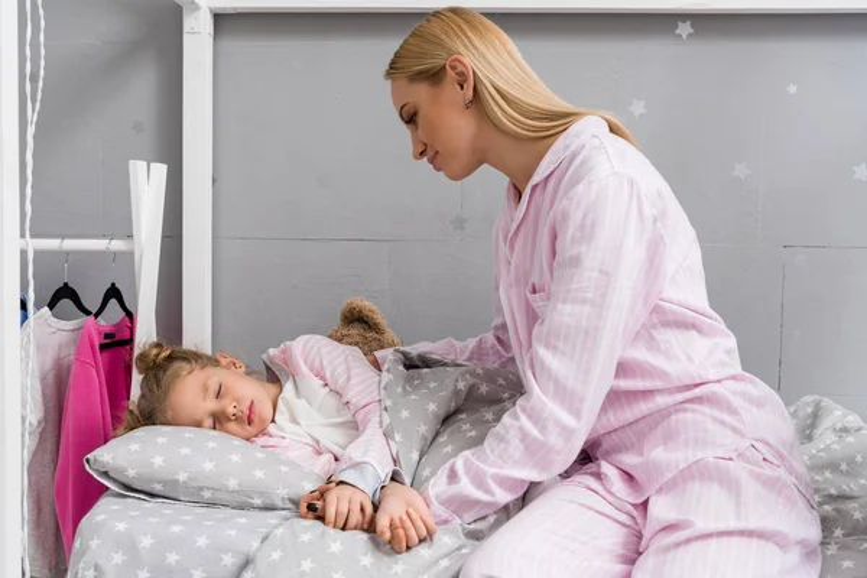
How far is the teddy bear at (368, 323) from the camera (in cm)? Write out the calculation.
Endpoints: (339, 314), (400, 343)
True size ≈ 13.3 cm
Size in pixels = √((400 - 339)² + (343 - 314)²) = 68 px
Focal length ≈ 900 px
Depth = focal length × true size / size in pixels = 900 × 13.3 / 68 = 176.0 cm
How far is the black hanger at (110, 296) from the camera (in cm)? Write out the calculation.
Endpoints: (93, 314), (133, 314)
True size ≈ 7.8 cm
Size in pixels = 133 - 93 = 40 px
Depth = focal length × true size / size in pixels = 900 × 7.8 / 40 = 175.5 cm
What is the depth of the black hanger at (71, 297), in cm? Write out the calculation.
Endpoints: (63, 282), (91, 315)
True size ≈ 8.4 cm
Size in pixels = √((91 - 63)² + (315 - 282)²) = 43 px
Depth = focal length × true size / size in pixels = 900 × 8.4 / 43 = 175.8 cm
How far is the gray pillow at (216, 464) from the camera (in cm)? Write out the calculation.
Endpoints: (86, 456), (320, 483)
True size ≈ 33.8 cm
Size in pixels = √((320 - 86)² + (483 - 456)²) = 236 px
Depth = focal length × true size / size in pixels = 900 × 33.8 / 236 = 128.9 cm
